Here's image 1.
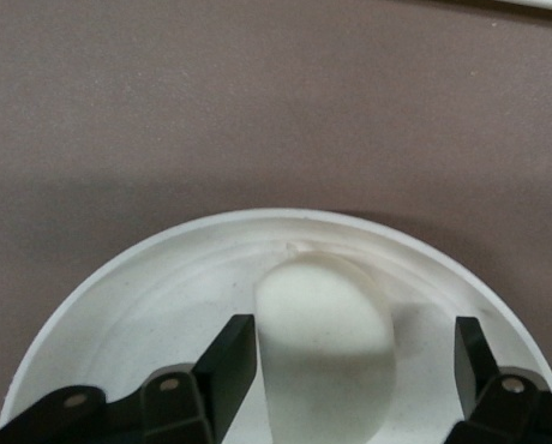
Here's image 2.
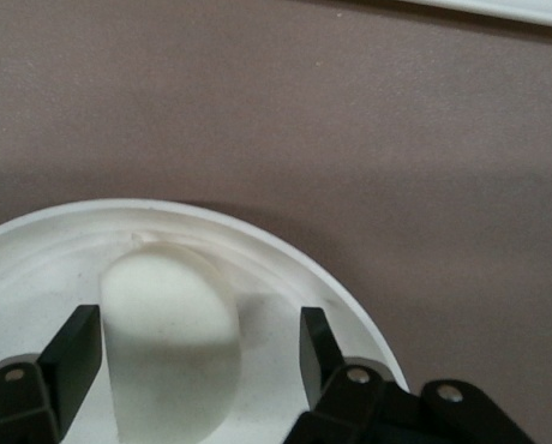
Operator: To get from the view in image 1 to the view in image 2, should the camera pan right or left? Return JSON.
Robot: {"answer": "right"}
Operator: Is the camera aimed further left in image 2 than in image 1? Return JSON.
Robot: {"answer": "no"}
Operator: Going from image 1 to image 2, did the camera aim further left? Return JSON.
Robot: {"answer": "no"}
